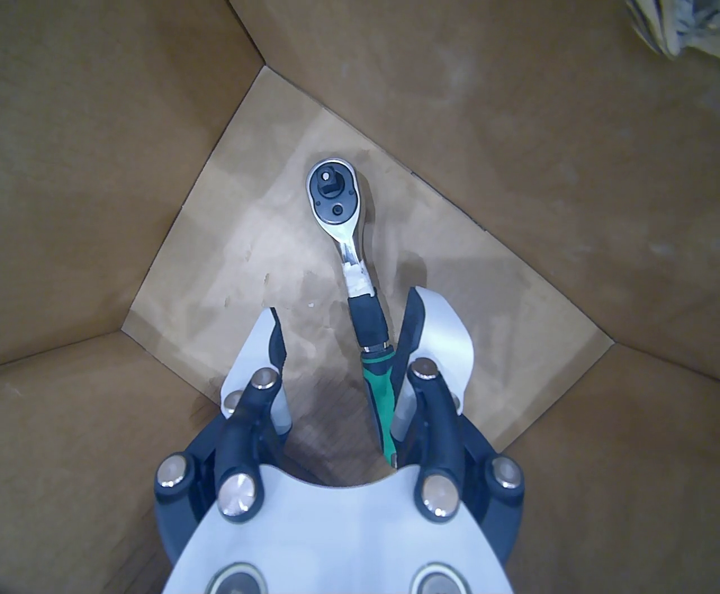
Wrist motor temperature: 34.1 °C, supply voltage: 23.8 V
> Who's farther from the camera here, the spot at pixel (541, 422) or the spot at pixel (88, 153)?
the spot at pixel (541, 422)
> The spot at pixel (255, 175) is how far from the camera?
17.2 cm
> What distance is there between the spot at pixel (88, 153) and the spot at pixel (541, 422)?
29.3 cm
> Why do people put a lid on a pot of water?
A lid keeps heat in so the water boils faster.
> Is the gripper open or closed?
It is open.
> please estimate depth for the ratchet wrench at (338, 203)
14.8 cm
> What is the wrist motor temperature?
34.1 °C
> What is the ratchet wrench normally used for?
It is used to tighten or loosen nuts and bolts.
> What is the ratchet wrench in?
A brown box.
